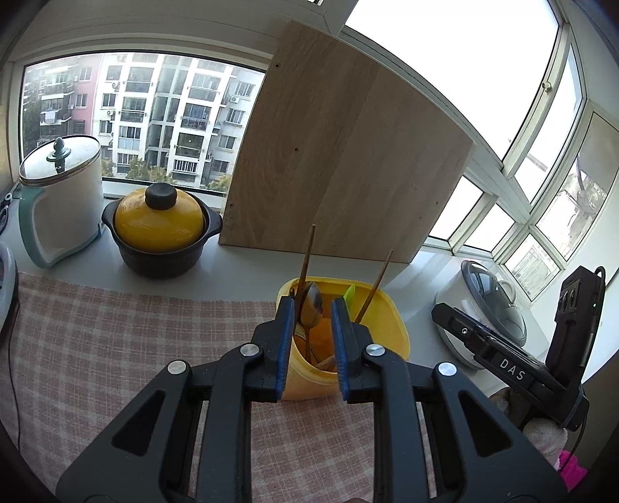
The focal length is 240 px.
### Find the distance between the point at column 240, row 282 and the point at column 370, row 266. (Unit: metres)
~0.343 m.

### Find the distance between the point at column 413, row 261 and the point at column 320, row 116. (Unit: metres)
~0.553 m.

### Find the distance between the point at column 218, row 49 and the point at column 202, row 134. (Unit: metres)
~0.188 m.

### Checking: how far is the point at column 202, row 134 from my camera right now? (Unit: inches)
~16.4 in.

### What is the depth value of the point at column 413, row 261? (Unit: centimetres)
~72.2 cm.

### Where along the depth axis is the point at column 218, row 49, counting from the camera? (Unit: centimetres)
~26.7 cm.

